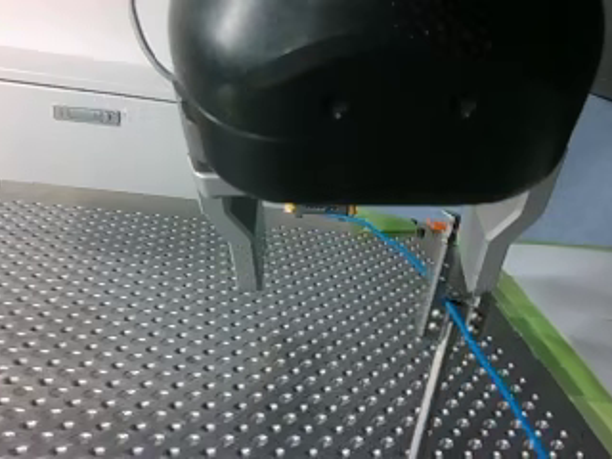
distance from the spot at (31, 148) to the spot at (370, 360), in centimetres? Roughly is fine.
89 cm
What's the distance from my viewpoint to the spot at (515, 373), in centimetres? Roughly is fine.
45 cm
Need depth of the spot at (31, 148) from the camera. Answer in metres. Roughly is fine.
1.10 m
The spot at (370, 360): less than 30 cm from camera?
no
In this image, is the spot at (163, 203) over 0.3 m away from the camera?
yes
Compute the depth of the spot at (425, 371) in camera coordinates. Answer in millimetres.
438 mm
